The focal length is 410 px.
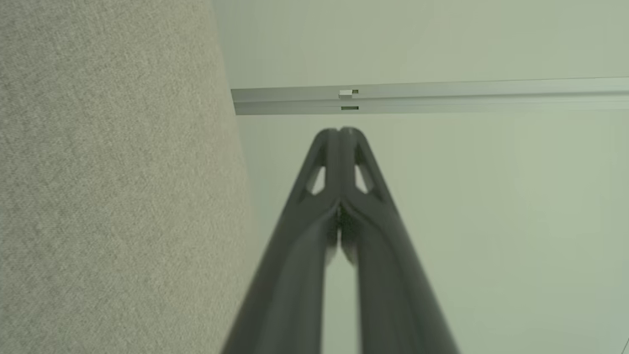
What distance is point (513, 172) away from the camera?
2.799ft

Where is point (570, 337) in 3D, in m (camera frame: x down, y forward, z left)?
(0.437, 1.152, -0.700)

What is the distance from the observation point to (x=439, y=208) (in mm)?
934

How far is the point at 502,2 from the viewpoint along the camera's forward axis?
64.1cm

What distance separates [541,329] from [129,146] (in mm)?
1225

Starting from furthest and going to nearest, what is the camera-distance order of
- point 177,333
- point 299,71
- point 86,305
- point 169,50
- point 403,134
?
point 403,134 → point 299,71 → point 177,333 → point 169,50 → point 86,305

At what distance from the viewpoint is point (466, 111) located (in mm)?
781

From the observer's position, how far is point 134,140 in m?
0.259

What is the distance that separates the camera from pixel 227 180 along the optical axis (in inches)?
16.84

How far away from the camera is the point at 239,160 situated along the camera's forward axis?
0.469 meters

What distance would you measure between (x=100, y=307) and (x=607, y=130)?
88.1cm

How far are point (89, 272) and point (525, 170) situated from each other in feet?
2.748

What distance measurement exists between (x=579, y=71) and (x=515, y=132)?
0.161 meters

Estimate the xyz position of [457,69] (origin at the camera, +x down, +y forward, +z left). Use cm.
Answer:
(-19.7, 72.4, -26.3)

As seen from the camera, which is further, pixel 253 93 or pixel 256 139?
pixel 256 139

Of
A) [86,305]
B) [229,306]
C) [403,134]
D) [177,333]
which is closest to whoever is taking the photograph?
[86,305]

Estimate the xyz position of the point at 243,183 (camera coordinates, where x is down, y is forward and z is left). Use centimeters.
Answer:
(0.6, 48.0, 8.0)

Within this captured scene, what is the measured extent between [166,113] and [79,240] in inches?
4.34

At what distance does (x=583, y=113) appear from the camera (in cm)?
74.8

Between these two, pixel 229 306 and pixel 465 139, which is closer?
pixel 229 306

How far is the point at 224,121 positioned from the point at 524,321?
41.90 inches

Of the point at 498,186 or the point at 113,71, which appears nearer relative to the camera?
the point at 113,71

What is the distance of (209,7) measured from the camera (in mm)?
382
